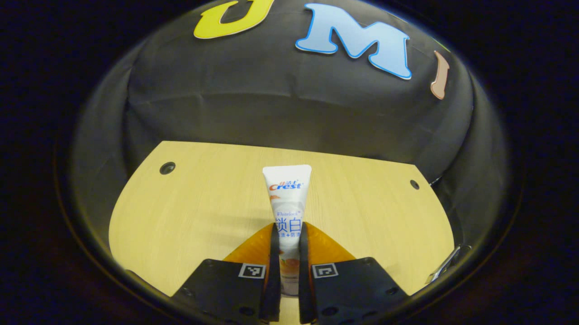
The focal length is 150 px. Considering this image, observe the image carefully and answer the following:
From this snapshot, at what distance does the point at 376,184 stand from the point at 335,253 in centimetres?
41.2

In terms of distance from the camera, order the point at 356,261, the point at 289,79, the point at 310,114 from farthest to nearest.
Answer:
1. the point at 310,114
2. the point at 289,79
3. the point at 356,261

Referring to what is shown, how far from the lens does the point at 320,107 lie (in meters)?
0.410

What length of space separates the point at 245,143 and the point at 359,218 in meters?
0.451

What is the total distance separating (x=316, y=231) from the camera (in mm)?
123

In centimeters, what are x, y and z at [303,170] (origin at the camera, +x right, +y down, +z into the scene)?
(1.2, 0.7, 12.2)

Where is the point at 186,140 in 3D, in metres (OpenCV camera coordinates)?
(-0.423, -0.111, 0.471)

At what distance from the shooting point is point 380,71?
29.5 cm

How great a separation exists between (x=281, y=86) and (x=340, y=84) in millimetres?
181

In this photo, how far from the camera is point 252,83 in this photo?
1.169 feet

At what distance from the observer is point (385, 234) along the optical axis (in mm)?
261

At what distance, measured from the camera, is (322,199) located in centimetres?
33.8

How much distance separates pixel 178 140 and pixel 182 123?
0.096 meters

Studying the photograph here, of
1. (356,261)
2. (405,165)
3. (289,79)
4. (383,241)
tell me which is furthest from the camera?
(405,165)

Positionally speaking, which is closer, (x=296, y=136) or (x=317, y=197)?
(x=317, y=197)

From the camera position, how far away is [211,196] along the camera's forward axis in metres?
0.291

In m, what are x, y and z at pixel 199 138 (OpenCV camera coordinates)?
(-0.352, -0.112, 0.472)

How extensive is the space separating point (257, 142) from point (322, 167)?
0.247m

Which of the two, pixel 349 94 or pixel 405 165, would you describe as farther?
pixel 405 165

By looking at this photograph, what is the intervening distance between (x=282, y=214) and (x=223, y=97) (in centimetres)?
44.3

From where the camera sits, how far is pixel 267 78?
0.348m

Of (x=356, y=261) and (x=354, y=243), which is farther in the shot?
(x=354, y=243)

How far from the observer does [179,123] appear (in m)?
0.417
